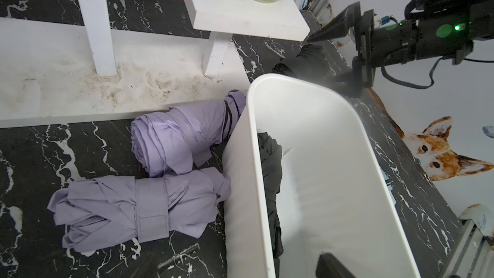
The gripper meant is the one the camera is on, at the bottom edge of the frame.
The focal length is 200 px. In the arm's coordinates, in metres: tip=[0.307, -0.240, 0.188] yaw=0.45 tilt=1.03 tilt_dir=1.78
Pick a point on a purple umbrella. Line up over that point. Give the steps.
Purple umbrella: at (112, 208)
Spot straight below the gripper: (182, 269)
Error right in the image: about -0.078 m
Error up in the image: about 0.045 m
Image right, in the arm's axes = (cos(yaw), sin(yaw)) = (cos(0.45), sin(0.45)) = (0.900, 0.435)
Image up, in the arm's axes = (-sin(yaw), cos(yaw)) = (-0.435, 0.900)
Move = error right * image right + error up * image up = -0.078 * (0.900, 0.435) + 0.045 * (-0.435, 0.900) = (-0.090, 0.007) m
New position = tip + move = (0.307, -0.240) + (-0.090, 0.007) = (0.217, -0.233) m
Length of the move = sqrt((-0.090)^2 + 0.007^2) = 0.090 m
Lined up to begin with (within 0.02 m)? 0.090 >= 0.02, so no
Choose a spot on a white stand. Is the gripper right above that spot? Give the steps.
White stand: at (98, 41)
Spot straight below the gripper: (182, 269)
Error right in the image: about -0.139 m
Error up in the image: about 0.219 m
Image right, in the arm's axes = (cos(yaw), sin(yaw)) = (cos(0.45), sin(0.45)) = (0.900, 0.435)
Image up, in the arm's axes = (-sin(yaw), cos(yaw)) = (-0.435, 0.900)
Move = error right * image right + error up * image up = -0.139 * (0.900, 0.435) + 0.219 * (-0.435, 0.900) = (-0.220, 0.137) m
New position = tip + move = (0.307, -0.240) + (-0.220, 0.137) = (0.087, -0.103) m
Length of the move = sqrt((-0.220)^2 + 0.137^2) = 0.259 m
Lined up (within 0.02 m)? 0.259 >= 0.02, so no
